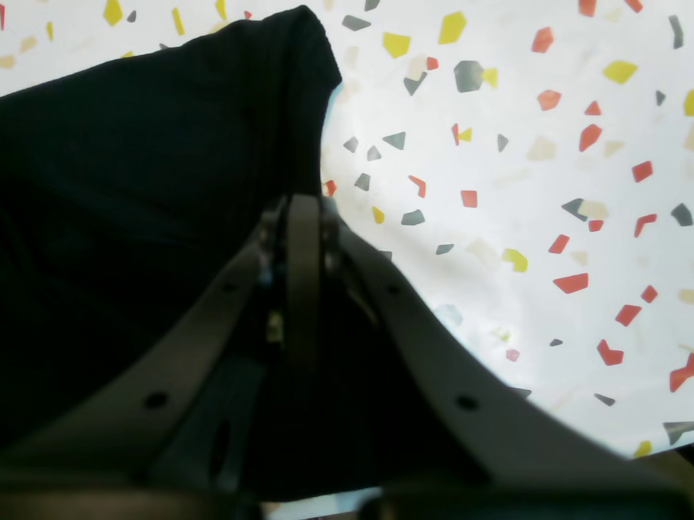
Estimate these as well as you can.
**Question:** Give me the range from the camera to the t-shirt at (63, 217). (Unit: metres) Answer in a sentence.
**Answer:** The estimated depth of the t-shirt at (63, 217) from the camera is 0.175 metres.

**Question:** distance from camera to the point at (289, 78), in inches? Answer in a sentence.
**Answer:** Looking through the camera, the point at (289, 78) is about 7.2 inches away.

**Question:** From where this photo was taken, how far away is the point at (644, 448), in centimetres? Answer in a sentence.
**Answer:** The point at (644, 448) is at a depth of 18.7 centimetres.

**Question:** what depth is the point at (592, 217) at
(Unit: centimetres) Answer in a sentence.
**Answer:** The point at (592, 217) lies at roughly 18.8 centimetres from the camera.

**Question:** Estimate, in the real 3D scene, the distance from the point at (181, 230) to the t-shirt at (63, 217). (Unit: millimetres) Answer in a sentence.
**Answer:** The vector from the point at (181, 230) to the t-shirt at (63, 217) has a length of 59 millimetres.

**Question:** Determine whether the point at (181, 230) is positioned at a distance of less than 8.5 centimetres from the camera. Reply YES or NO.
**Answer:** NO.

